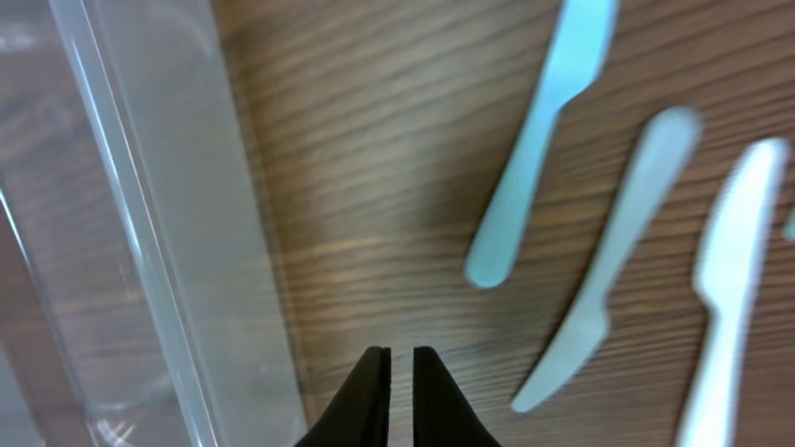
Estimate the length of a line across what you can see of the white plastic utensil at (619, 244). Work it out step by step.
Physical size ~ 16.2 cm
Edges: (545, 398), (686, 108)
Size in the image = sqrt((686 - 545)**2 + (398 - 108)**2) = 322 px
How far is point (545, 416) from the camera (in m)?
0.226
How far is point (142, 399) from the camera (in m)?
0.268
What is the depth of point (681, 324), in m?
0.202
